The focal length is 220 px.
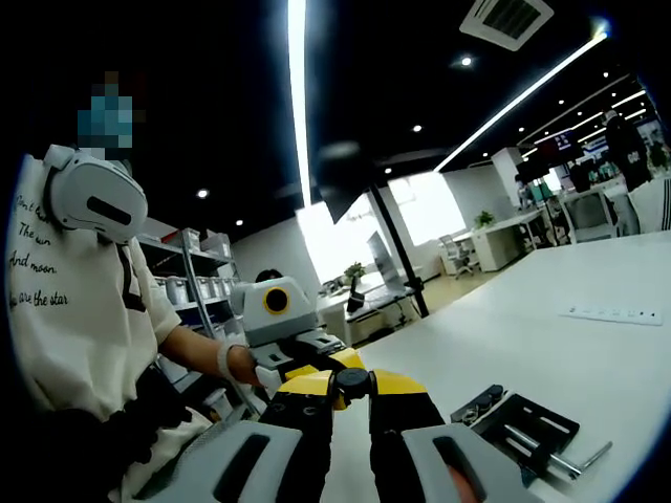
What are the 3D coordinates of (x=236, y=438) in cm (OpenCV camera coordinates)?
(-3.2, 4.9, 4.4)

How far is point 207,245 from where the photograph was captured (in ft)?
9.44

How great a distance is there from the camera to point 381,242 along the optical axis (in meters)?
0.87

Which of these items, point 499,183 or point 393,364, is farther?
point 499,183

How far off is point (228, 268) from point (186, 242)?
188.9 cm

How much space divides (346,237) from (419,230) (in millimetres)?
1853

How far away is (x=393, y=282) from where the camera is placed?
3.039 ft

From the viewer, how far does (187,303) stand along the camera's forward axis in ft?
5.09

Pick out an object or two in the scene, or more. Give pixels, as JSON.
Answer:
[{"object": "vise", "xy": [524, 424]}]

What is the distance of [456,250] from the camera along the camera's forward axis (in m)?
4.34

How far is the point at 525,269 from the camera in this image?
27.50 inches

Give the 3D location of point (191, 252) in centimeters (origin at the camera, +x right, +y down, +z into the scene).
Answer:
(-173.2, -17.6, 204.2)

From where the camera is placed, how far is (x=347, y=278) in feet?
11.68

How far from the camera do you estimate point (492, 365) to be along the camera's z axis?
32.6 cm

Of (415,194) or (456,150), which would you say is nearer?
(456,150)

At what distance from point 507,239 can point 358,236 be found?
127.49 inches

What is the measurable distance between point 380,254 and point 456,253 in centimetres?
404.0

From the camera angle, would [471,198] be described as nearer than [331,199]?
No
